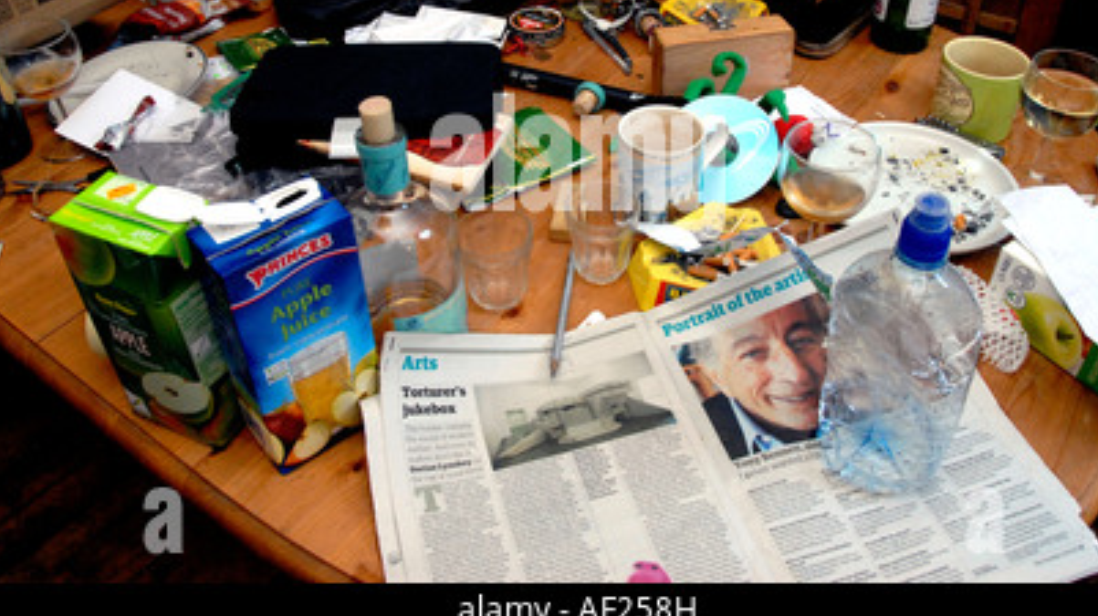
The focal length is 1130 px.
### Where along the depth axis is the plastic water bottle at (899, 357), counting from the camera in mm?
862 mm

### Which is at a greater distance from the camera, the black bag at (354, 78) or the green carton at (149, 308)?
the black bag

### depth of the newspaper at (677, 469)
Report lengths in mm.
817 mm

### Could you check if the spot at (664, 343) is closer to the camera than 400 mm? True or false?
false

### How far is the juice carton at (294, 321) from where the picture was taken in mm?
768 mm

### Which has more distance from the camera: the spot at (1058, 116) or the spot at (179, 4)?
the spot at (179, 4)

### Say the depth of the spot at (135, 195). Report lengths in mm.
769 mm

